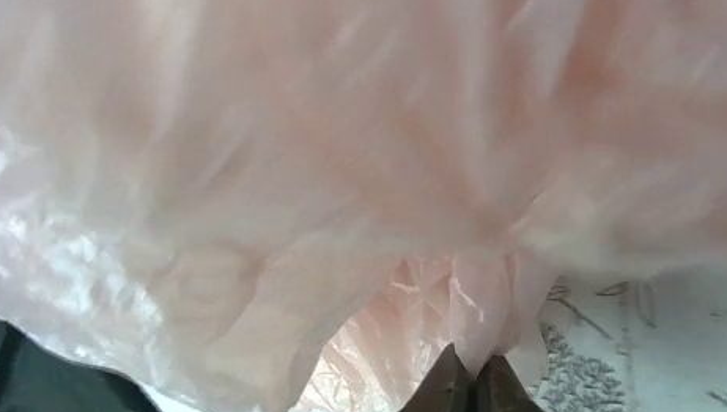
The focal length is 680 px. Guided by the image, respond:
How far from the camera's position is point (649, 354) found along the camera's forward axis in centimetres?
14.0

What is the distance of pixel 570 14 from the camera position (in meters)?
0.136

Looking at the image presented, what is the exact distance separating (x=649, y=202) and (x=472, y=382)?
0.052 m

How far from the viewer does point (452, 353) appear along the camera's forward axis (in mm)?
134

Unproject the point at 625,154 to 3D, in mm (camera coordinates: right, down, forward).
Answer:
(53, -11, 133)

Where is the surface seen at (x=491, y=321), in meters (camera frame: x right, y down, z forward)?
(0.028, 0.025, 0.143)

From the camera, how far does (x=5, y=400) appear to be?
0.991ft

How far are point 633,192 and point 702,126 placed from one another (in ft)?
0.061

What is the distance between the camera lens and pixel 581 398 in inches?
5.87

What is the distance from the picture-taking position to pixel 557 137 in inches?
5.48

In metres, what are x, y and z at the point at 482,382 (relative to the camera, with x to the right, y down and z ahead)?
(0.020, 0.030, 0.113)

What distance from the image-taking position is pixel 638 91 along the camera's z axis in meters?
0.133

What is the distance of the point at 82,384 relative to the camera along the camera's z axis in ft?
0.875

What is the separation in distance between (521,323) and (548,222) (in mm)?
29

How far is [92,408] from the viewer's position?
0.865ft

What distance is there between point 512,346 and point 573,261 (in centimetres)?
2.5
